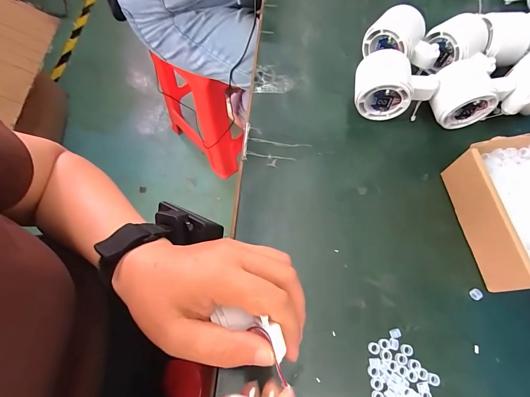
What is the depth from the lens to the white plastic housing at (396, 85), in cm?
31.9
